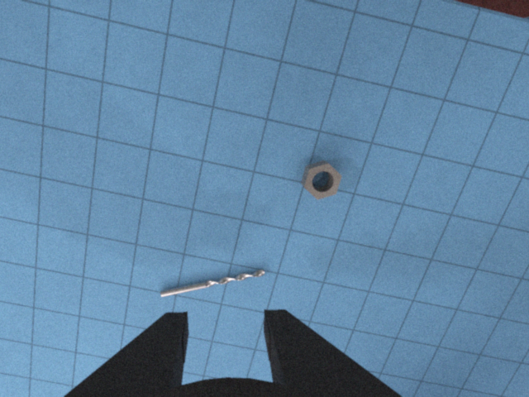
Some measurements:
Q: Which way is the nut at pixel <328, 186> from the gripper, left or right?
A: right
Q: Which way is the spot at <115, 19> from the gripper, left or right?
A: left
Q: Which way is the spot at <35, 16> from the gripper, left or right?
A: left
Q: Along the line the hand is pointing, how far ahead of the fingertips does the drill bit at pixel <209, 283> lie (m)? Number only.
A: 0.045
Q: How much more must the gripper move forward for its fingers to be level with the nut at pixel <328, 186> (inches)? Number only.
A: 1.6
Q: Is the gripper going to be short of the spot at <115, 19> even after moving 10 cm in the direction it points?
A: Nope.
